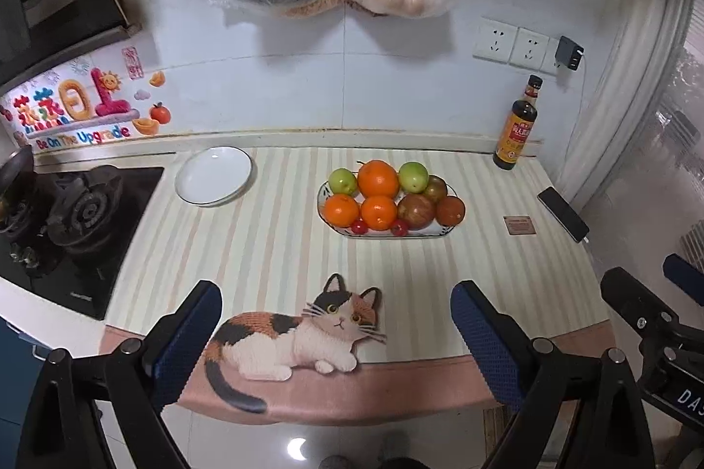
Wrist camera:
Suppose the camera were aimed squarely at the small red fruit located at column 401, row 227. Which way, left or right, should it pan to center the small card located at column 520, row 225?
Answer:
right
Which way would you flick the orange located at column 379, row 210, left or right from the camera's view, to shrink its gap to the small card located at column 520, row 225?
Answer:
right
